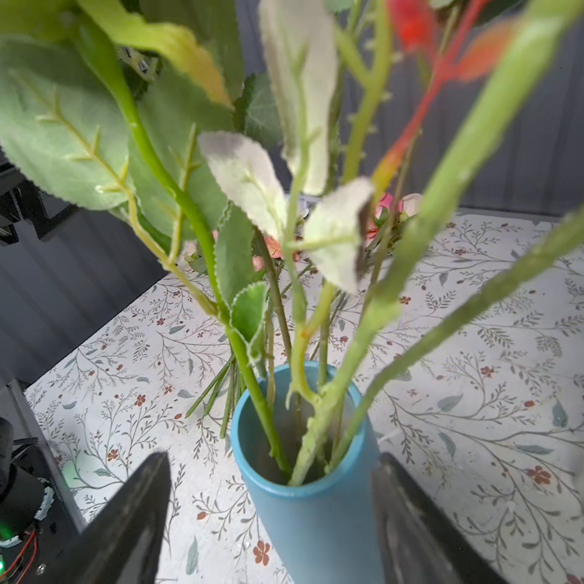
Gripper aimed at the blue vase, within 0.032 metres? no
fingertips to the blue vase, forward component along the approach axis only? about 0.028 metres
